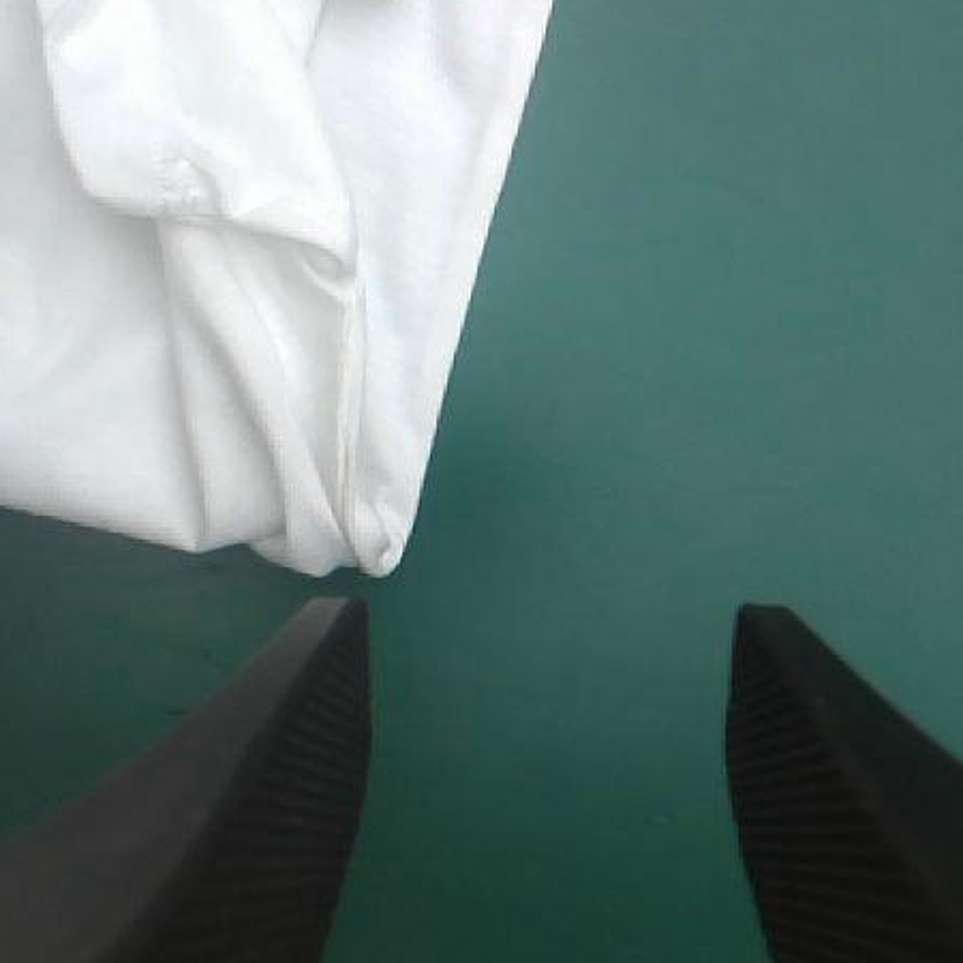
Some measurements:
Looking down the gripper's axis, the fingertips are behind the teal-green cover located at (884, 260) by 16.7 cm.
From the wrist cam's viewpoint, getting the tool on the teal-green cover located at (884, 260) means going up.
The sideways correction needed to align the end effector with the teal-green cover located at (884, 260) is 8.8 cm to the right.
